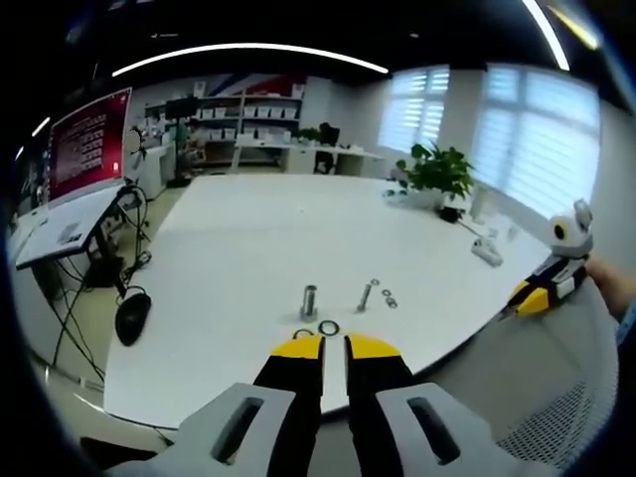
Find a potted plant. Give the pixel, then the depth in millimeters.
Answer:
[437,174], 901 millimeters

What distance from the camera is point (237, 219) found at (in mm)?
621

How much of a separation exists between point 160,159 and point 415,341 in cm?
440.5

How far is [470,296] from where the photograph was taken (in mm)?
445

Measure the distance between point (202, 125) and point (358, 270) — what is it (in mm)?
5935

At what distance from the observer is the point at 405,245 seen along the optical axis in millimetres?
633

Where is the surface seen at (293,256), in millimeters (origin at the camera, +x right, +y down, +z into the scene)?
(-87, 35, 497)

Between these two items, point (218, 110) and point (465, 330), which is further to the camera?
point (218, 110)

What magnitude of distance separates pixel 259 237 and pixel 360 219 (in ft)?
1.230

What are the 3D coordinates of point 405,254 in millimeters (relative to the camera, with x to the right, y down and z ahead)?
(220, 37, 587)

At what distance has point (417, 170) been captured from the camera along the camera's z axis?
3.159 ft

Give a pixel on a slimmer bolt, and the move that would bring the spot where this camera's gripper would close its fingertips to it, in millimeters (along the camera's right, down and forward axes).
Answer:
(366, 296), offset (67, 46, 240)

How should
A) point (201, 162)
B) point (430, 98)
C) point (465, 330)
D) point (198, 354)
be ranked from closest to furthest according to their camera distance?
1. point (198, 354)
2. point (465, 330)
3. point (430, 98)
4. point (201, 162)

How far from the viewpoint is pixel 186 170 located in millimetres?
3489

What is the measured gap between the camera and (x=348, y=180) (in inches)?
50.92

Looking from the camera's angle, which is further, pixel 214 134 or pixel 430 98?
pixel 214 134

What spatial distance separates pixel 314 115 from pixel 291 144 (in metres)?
2.636

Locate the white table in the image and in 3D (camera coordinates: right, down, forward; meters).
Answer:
[248, 229], at (-0.236, -0.038, 0.579)

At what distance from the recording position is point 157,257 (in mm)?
390

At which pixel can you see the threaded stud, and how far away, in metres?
(310,300), 0.326 metres

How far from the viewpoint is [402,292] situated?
0.439m
